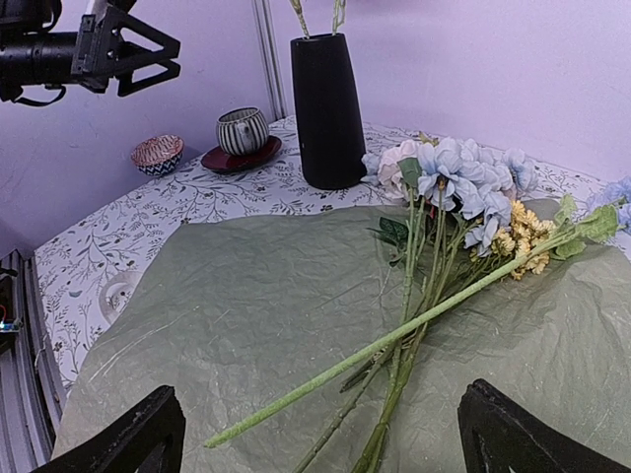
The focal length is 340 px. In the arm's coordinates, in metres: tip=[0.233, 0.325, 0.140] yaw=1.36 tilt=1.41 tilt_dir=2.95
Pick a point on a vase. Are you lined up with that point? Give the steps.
Vase: pixel (331, 143)
Going straight down, the gripper lands: below the picture
Offset right in the picture ≈ 0.015 m
Offset up in the picture ≈ 0.380 m
Picture right, in the arm's axes = (cos(yaw), sin(yaw)) = (cos(1.36), sin(1.36)) = (0.209, 0.978)
Picture up, in the arm's axes = (-sin(yaw), cos(yaw)) = (-0.978, 0.209)
Move = offset right * picture right + offset up * picture up = 0.015 * (0.209, 0.978) + 0.380 * (-0.978, 0.209) = (-0.369, 0.094) m
New position = tip + move = (0.233, 0.325) + (-0.369, 0.094) = (-0.136, 0.419) m
Length of the move = sqrt((-0.369)^2 + 0.094^2) = 0.381 m
Lined up (within 0.02 m)? 0.381 >= 0.02, so no
